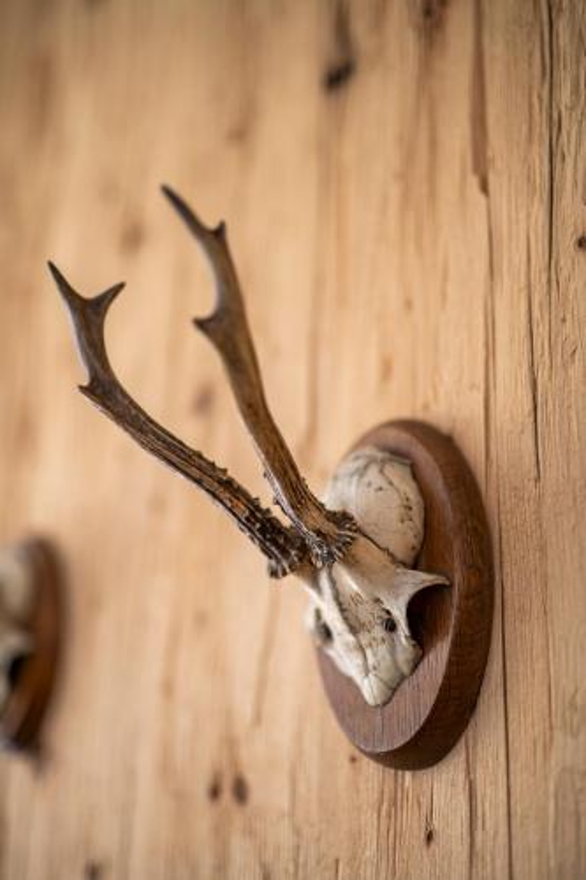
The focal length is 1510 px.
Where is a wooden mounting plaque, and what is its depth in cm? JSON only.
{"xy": [432, 615], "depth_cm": 75.3}
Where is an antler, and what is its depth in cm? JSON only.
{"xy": [254, 402], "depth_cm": 78.3}
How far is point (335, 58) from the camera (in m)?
0.970
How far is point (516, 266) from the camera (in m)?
0.792
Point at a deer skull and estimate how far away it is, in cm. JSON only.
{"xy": [317, 532], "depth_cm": 74.2}
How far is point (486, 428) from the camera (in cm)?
78.9
